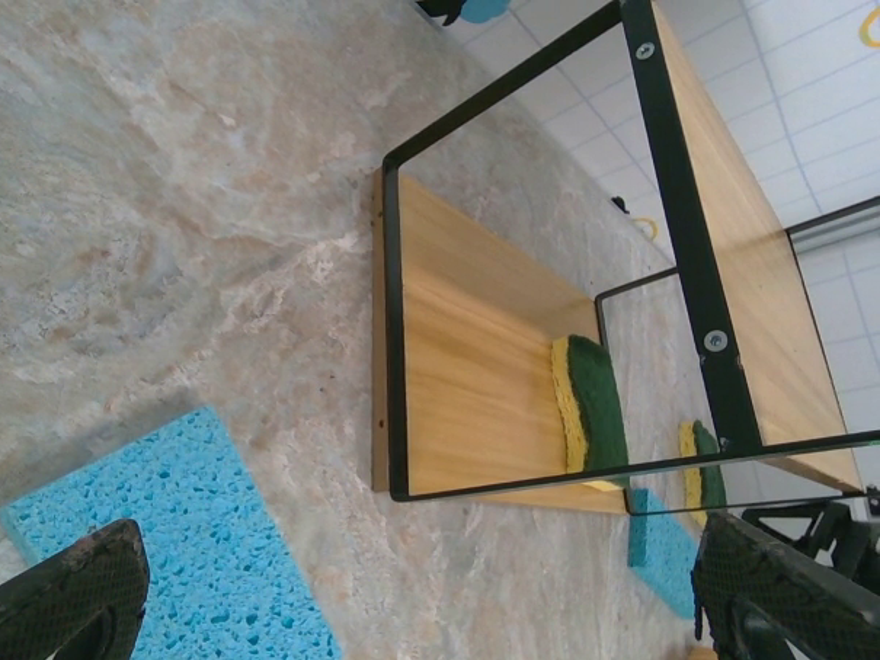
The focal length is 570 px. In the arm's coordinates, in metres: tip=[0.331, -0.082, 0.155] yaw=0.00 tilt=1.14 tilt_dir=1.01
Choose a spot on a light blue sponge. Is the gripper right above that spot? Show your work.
Light blue sponge: pixel (234, 625)
Spot straight below the gripper: (83, 569)
Offset right in the image: about 0.051 m
Offset up in the image: about -0.018 m
Image right, in the arm's axes = (cos(yaw), sin(yaw)) = (cos(0.00), sin(0.00)) = (1.000, 0.000)
Image up, in the arm's axes = (-sin(yaw), cos(yaw)) = (0.000, 1.000)
Move = offset right * image right + offset up * image up = 0.051 * (1.000, 0.000) + (-0.018) * (0.000, 1.000) = (0.051, -0.018) m
New position = tip + move = (0.331, -0.082) + (0.051, -0.018) = (0.382, -0.100) m
Length of the move = sqrt(0.051^2 + (-0.018)^2) = 0.054 m
Lined up (within 0.02 m)? 0.054 >= 0.02, so no
